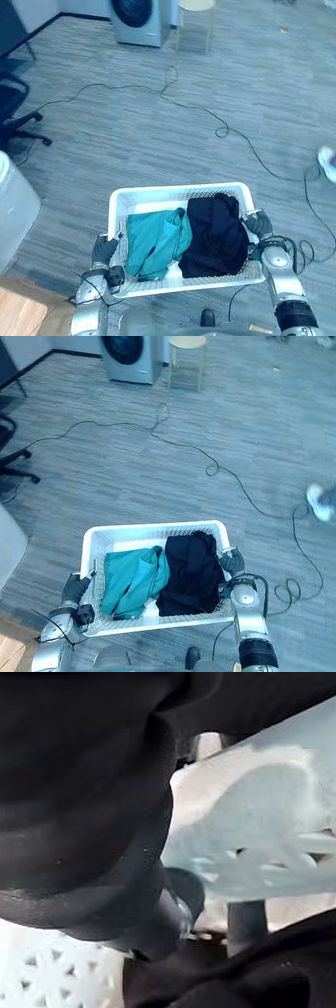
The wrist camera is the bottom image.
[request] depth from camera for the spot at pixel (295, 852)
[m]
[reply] 0.092 m from the camera.
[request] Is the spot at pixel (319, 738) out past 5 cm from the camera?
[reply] yes
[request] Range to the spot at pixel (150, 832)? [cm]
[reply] Depth: 7.1 cm.
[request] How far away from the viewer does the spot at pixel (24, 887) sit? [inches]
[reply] It's roughly 2.6 in from the lens.
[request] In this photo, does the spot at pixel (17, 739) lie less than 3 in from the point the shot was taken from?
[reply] yes
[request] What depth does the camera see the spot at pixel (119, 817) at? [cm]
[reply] Somewhere near 6.3 cm.
